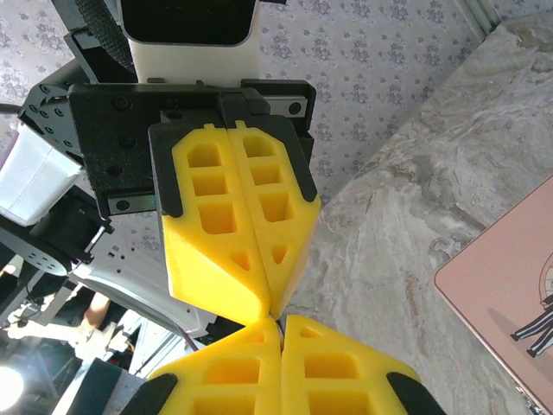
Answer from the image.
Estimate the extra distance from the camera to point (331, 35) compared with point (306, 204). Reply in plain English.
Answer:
Just about 58.2 cm.
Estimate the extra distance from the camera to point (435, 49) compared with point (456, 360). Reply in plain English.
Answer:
Just about 39.4 cm.
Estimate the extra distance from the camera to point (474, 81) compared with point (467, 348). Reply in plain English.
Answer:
Just about 27.3 cm.
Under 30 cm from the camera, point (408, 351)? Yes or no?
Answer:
no
